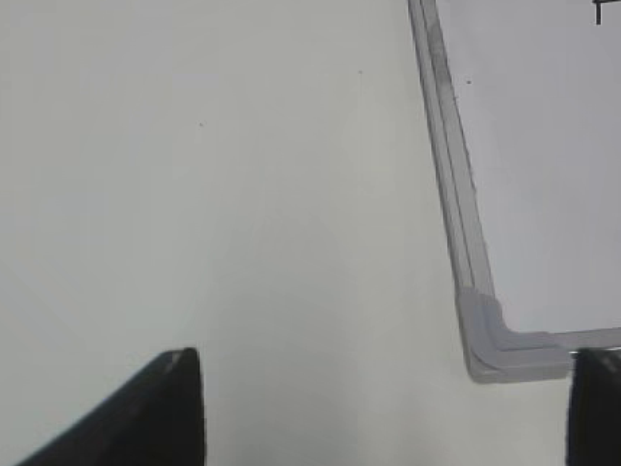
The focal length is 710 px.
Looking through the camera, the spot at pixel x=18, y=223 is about 45.8 cm away.
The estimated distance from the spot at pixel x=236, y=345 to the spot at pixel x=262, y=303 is 2.8 cm.
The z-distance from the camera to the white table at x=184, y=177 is 46.2 cm.
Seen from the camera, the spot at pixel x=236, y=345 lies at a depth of 38.9 cm.
